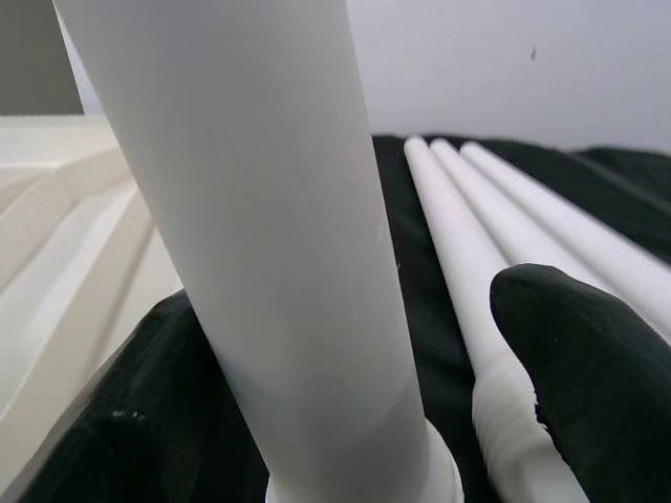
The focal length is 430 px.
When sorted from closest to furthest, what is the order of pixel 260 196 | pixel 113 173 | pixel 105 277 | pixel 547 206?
1. pixel 260 196
2. pixel 105 277
3. pixel 547 206
4. pixel 113 173

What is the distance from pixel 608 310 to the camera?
0.226ft

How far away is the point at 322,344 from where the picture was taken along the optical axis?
6.6cm

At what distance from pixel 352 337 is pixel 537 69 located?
21.76 inches

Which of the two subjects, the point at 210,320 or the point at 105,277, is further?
the point at 105,277

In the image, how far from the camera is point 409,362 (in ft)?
0.273

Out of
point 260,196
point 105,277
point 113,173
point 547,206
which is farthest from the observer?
point 113,173

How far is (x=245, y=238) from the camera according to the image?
0.192ft

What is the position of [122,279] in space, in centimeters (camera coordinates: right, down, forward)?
(-12.1, 2.1, 24.3)

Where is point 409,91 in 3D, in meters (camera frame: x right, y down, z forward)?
(0.095, -0.188, 0.529)

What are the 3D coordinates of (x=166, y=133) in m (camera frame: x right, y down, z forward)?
(-0.022, -0.014, 0.055)

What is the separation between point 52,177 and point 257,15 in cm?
38.6

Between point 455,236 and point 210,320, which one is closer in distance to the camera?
point 210,320

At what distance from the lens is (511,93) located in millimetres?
526

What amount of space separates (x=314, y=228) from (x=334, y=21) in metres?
0.028

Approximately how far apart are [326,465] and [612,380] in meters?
0.050

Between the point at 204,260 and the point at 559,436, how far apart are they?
68 mm

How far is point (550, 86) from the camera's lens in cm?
52.0

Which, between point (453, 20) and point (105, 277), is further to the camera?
point (453, 20)

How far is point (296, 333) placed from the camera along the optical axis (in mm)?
65

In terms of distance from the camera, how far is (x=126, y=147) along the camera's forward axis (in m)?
0.060

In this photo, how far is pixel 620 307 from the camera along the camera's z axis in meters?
0.070

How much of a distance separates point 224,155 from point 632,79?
24.30 inches
